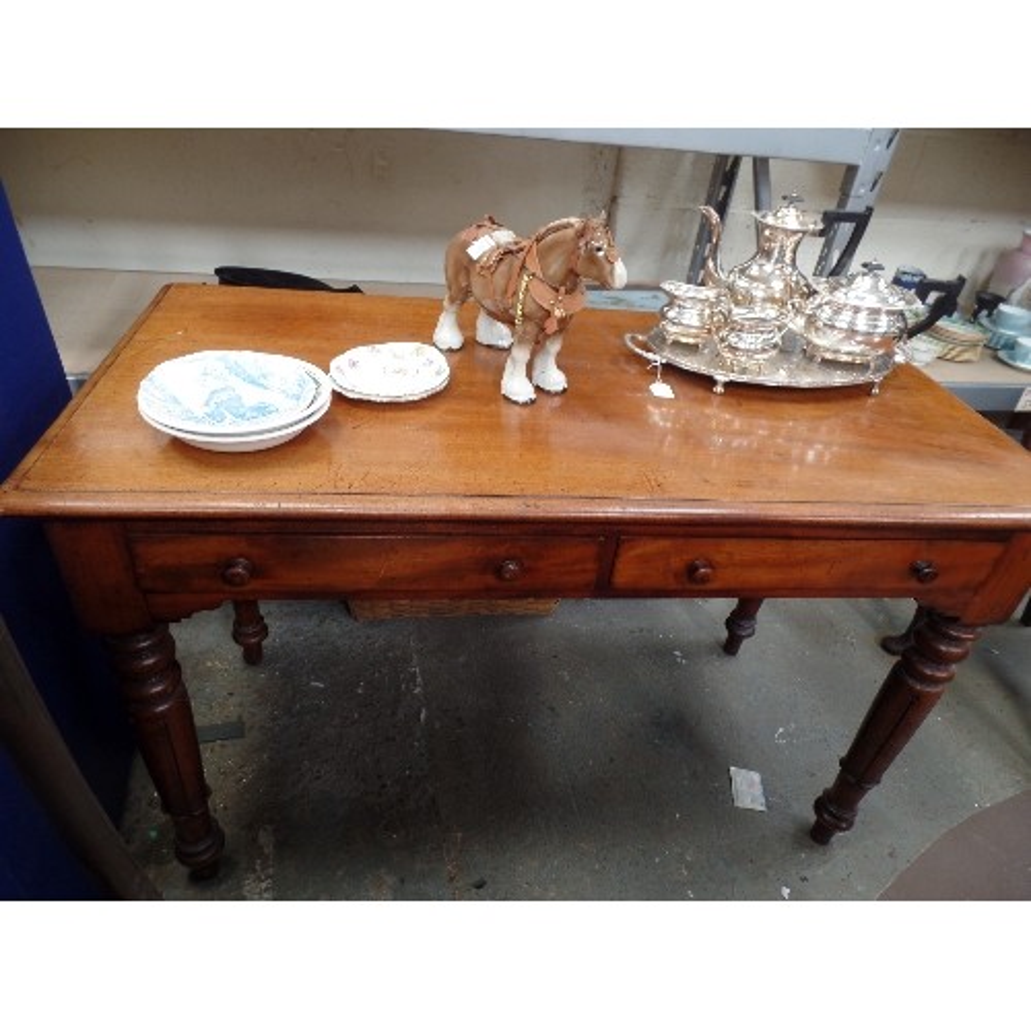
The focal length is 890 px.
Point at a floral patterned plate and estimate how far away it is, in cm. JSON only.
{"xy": [390, 372], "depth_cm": 127.8}
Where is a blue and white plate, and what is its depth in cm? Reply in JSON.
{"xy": [227, 392], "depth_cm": 115.0}
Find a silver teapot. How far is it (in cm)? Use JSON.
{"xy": [768, 260], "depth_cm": 139.5}
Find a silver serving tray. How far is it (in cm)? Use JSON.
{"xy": [772, 370], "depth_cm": 138.2}
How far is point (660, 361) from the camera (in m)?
1.38
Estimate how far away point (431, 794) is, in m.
1.61
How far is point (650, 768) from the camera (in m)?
1.70
